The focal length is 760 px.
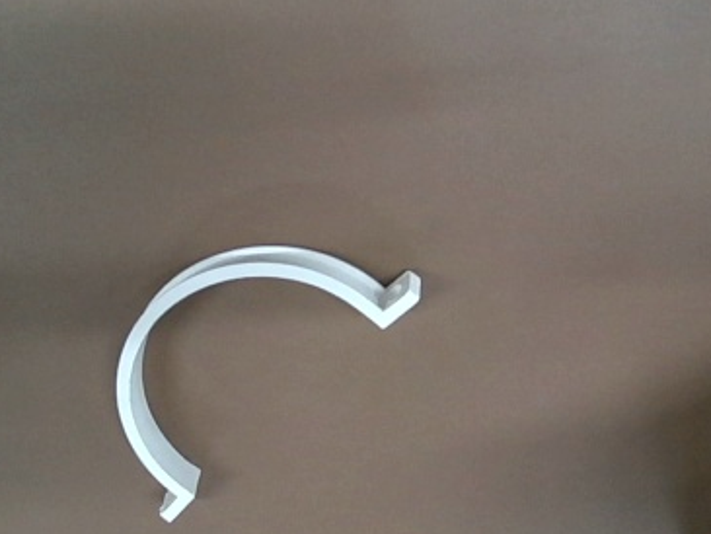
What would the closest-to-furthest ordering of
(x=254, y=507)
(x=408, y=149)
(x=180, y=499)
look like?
(x=408, y=149) → (x=180, y=499) → (x=254, y=507)

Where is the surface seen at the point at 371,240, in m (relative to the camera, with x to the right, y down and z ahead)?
(0.008, -0.013, 0.383)

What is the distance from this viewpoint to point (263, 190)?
37.3 cm

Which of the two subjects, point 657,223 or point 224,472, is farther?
point 224,472

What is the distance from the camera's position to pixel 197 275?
375 mm

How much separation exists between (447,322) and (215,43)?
0.179m

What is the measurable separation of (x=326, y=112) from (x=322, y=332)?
0.115 meters

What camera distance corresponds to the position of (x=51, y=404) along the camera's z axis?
419mm

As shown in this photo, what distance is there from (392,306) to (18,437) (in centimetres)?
22.8

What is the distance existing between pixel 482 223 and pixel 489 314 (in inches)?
2.04

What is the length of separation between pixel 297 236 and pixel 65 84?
0.126m

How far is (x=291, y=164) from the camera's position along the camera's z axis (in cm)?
36.9

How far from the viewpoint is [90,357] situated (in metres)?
0.408

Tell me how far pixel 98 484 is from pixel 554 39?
0.346 m

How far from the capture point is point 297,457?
433 millimetres

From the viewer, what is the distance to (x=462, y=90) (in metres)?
0.356

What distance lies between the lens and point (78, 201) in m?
0.376

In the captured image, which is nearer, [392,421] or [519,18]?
[519,18]

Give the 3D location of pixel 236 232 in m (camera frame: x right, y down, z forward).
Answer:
(-0.059, -0.017, 0.381)

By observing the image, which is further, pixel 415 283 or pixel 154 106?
pixel 415 283

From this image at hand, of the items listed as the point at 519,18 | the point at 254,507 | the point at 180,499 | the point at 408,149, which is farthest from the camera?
the point at 254,507

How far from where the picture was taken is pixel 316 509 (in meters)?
0.447

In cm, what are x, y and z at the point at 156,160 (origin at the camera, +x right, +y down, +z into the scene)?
(-9.4, -5.0, 36.8)
